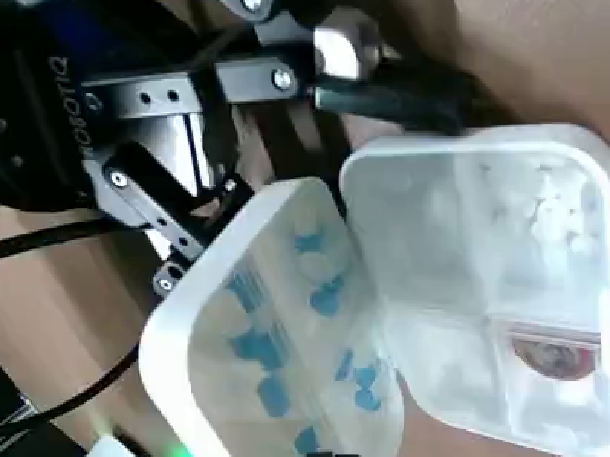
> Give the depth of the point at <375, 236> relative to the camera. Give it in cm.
Somewhere near 18.2 cm.
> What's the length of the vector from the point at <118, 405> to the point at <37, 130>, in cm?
Around 57.9 cm.
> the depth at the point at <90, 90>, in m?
It's 0.166 m away.
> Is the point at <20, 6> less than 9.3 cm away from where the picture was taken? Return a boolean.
false
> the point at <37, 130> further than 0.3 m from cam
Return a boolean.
false
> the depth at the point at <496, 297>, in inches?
Approximately 6.5 in.
